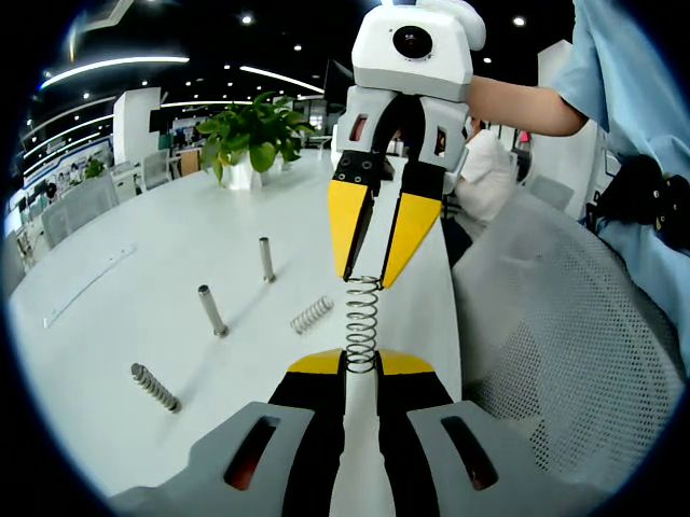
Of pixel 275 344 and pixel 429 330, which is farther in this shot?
pixel 429 330

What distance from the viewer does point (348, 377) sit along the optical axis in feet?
0.564

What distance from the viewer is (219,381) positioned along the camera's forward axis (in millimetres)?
148

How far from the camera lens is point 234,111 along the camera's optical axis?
1.694ft

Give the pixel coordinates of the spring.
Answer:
[361,324]

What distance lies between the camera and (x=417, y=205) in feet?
0.351

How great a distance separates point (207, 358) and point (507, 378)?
0.282 m

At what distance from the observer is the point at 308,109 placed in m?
4.835

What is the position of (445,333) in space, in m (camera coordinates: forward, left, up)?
(0.217, -0.096, -0.086)

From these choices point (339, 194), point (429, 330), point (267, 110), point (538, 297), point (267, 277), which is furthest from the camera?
point (267, 110)

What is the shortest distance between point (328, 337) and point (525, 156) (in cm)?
230.0

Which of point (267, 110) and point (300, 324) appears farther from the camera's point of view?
point (267, 110)

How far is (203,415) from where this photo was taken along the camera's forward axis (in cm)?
11.6

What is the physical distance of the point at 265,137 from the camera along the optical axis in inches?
21.06

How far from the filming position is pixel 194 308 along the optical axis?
0.706 feet

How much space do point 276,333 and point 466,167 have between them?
2.788 ft

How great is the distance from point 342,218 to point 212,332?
0.189m

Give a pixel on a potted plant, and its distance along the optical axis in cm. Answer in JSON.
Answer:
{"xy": [253, 134], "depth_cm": 50.9}

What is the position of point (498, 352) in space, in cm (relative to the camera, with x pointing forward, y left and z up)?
(17.7, -14.2, -10.0)
